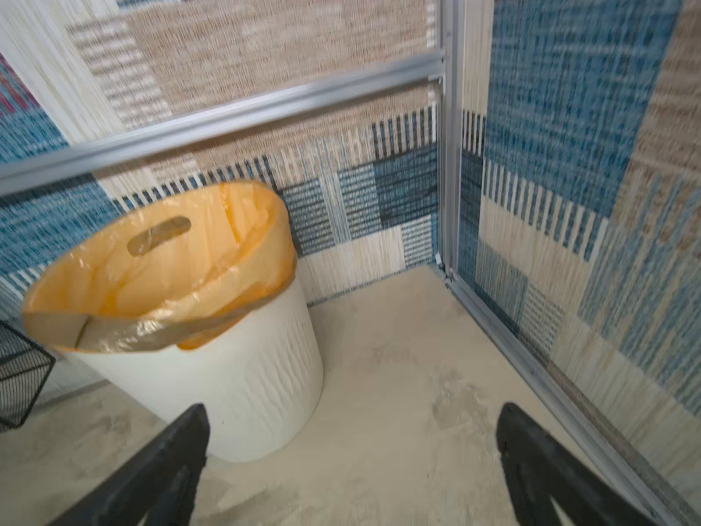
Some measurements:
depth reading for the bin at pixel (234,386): 32 centimetres.
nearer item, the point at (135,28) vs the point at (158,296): The point at (135,28).
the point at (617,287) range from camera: 33 centimetres.
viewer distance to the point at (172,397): 31 centimetres.
